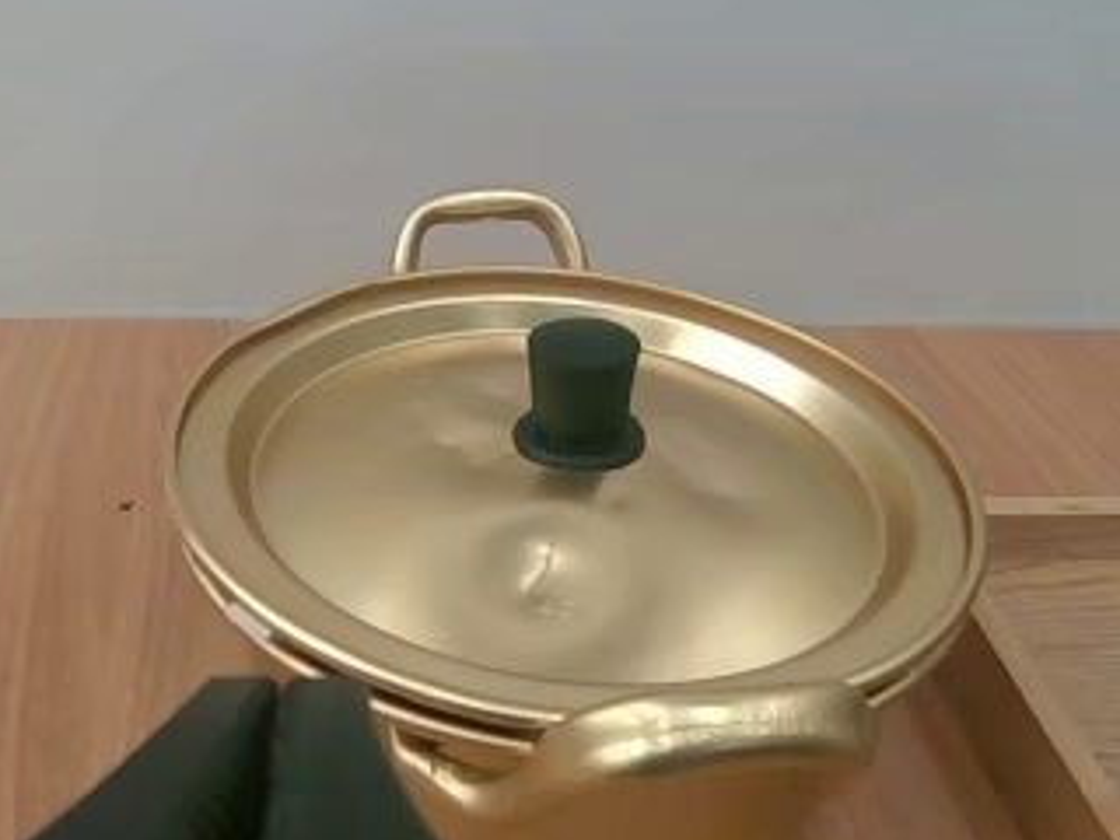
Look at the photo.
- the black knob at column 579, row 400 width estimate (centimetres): 2
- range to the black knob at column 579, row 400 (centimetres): 27
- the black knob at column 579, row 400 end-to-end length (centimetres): 3
